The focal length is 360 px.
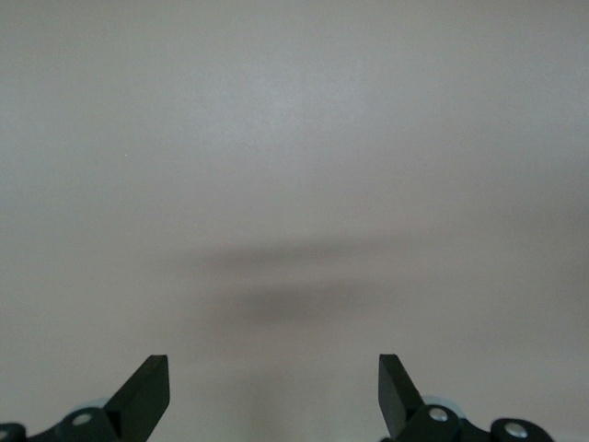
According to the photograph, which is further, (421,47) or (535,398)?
(535,398)

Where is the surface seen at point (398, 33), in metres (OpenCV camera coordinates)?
(0.145, -0.273, 0.504)

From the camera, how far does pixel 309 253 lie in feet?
1.833

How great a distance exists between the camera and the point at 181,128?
1.719 ft

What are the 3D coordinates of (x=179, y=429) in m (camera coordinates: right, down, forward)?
(-0.204, 0.353, 0.611)

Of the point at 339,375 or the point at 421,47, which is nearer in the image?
the point at 421,47

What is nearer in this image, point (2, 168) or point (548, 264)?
point (2, 168)

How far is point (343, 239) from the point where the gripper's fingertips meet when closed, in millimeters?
402

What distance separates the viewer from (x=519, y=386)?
60.3 cm

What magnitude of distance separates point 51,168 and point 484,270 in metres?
0.689

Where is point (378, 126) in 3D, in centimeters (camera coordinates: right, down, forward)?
(12.0, -14.5, 52.7)

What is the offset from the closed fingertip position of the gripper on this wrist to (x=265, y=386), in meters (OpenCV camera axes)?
(-0.043, 0.209, 0.434)

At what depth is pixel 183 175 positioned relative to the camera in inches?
21.09

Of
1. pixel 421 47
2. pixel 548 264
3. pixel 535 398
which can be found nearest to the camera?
pixel 421 47

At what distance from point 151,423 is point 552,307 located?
0.654m

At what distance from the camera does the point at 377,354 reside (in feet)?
1.935

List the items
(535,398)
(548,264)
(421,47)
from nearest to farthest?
1. (421,47)
2. (548,264)
3. (535,398)

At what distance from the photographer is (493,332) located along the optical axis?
0.585m

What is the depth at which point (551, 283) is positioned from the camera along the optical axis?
1.876 ft

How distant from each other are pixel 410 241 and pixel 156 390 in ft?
1.578

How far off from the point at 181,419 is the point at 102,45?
603 mm

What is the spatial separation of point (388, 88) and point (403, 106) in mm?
33

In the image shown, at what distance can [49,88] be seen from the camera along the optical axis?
51.2 centimetres

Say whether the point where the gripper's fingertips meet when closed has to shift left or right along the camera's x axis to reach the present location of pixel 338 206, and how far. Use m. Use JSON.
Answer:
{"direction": "right", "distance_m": 0.073}

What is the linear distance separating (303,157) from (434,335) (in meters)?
0.361

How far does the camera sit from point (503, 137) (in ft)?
1.743

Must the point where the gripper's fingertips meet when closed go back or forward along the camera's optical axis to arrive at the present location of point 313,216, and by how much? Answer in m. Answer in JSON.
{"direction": "forward", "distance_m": 0.385}
